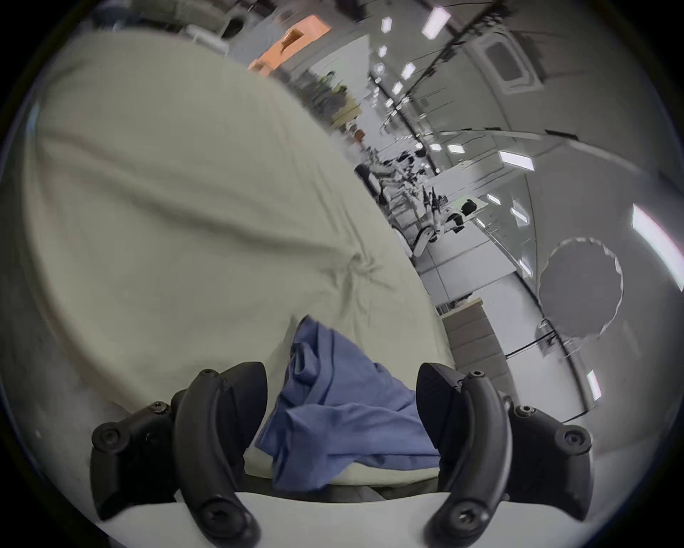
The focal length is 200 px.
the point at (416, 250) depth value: 2.91 metres.
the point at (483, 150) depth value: 4.91 metres.
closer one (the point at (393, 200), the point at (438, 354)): The point at (438, 354).
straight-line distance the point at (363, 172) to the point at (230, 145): 3.90 metres.
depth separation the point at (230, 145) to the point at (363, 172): 3.41 metres.
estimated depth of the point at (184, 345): 0.09 metres.
